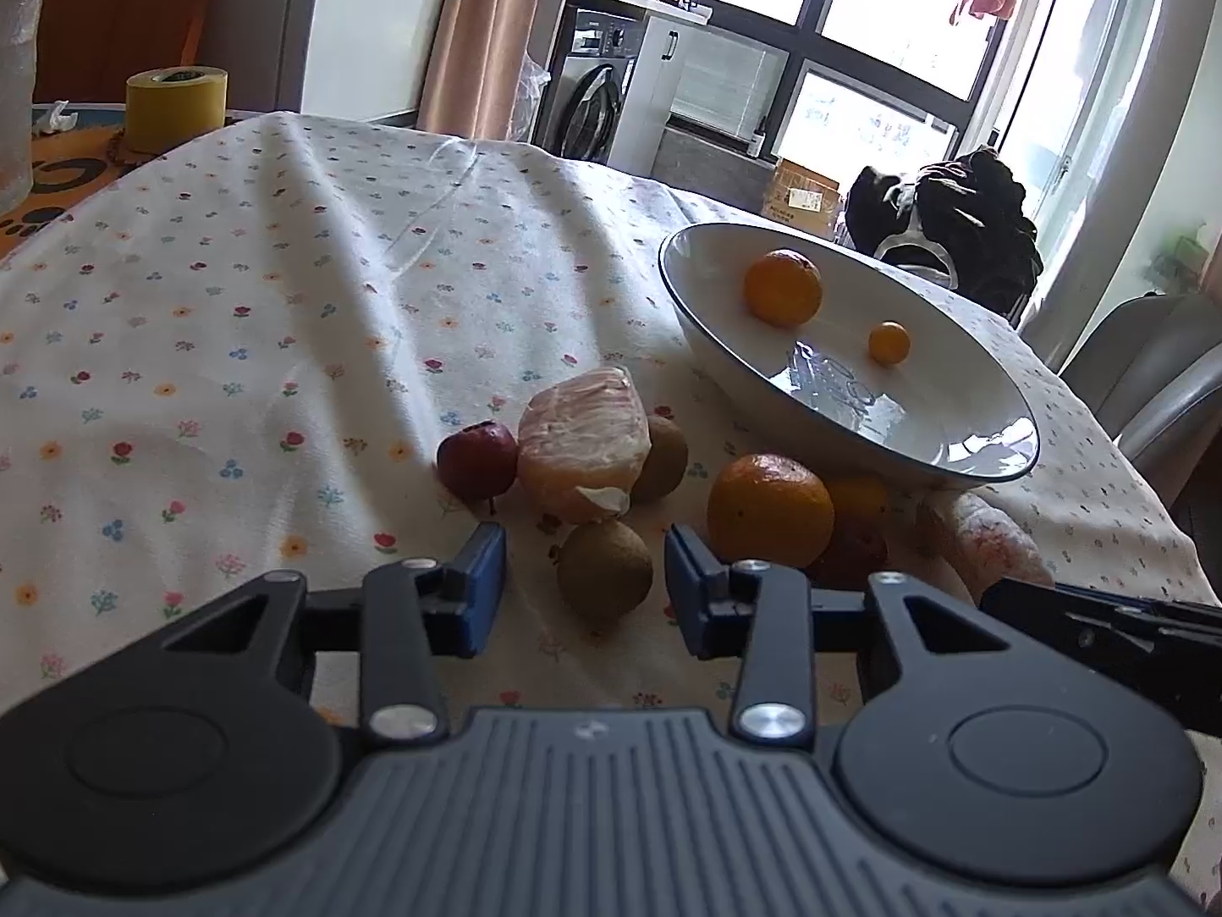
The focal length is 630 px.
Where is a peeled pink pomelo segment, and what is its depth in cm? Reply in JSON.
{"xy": [583, 432], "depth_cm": 17.6}
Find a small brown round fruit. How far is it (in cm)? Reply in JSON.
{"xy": [602, 562], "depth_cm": 15.2}
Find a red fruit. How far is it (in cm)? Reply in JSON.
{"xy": [475, 463], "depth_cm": 16.9}
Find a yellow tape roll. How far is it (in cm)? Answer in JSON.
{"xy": [173, 107], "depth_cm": 32.5}
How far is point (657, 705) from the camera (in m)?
0.141
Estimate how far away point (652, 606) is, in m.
0.167
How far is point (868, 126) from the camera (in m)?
2.399
